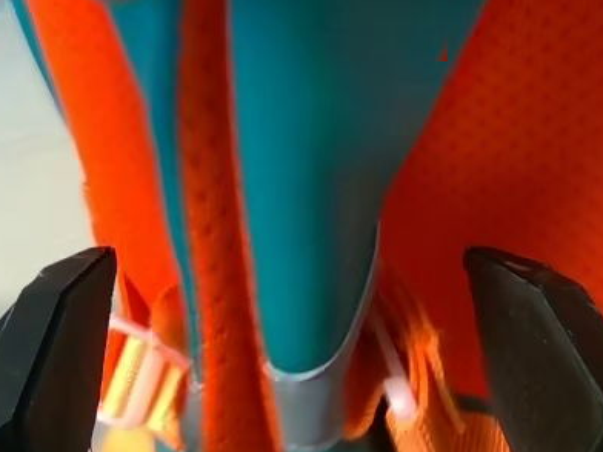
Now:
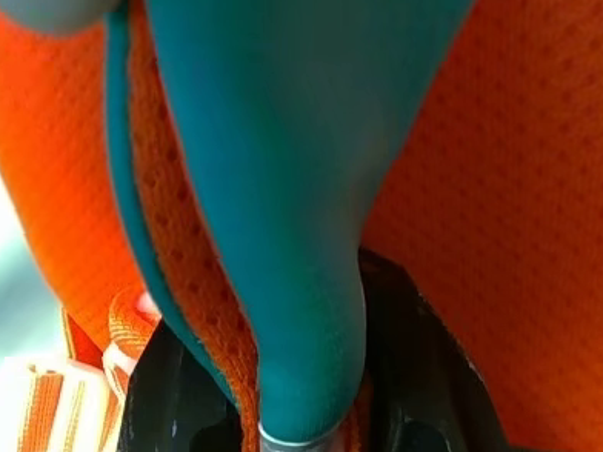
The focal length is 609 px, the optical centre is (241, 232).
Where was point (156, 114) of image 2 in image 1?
moved
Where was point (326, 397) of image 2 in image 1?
moved
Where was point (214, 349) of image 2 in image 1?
moved
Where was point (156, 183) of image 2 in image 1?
moved
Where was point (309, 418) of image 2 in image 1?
moved
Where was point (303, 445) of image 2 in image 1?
moved
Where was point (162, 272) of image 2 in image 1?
moved
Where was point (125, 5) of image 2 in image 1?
on the gripper
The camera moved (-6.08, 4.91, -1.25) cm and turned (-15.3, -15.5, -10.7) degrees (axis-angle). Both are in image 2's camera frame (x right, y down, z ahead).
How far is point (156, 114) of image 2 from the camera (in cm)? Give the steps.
Same point in image 1: it moved, so can't triangulate
Estimated depth ~ 6.8 cm
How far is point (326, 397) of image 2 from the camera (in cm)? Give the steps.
Same point in image 1: it moved, so can't triangulate
Estimated depth ~ 8.2 cm
